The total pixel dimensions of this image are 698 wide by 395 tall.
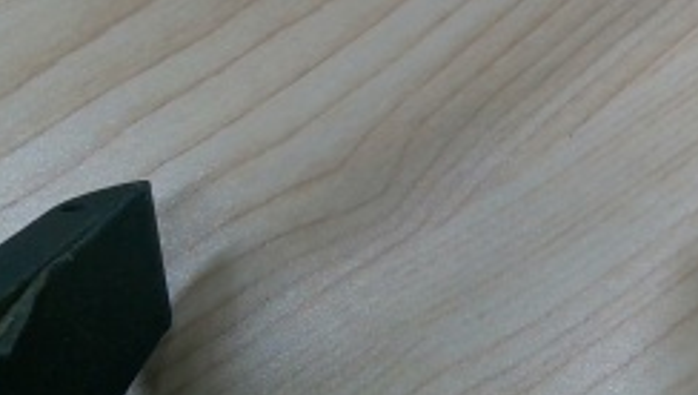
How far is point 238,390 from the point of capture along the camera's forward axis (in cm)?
7.2

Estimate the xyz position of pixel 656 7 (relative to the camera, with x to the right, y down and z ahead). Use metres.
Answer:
(0.046, -0.029, 0.089)

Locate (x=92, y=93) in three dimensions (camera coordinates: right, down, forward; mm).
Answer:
(-35, -15, 91)

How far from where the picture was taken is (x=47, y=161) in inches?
3.42

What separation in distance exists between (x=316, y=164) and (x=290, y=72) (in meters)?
0.015

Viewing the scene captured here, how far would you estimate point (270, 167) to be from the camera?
0.084m

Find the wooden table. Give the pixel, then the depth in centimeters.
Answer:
(453, 147), 8.2 centimeters

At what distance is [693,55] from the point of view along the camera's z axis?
0.085m

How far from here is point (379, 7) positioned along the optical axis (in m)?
0.093

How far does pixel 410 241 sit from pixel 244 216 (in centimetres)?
2.1

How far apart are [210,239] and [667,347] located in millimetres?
57

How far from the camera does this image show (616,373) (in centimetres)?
6.9

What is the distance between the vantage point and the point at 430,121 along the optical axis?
8.4 centimetres

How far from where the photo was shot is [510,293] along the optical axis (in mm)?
74

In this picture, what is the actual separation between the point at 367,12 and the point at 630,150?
0.043 m
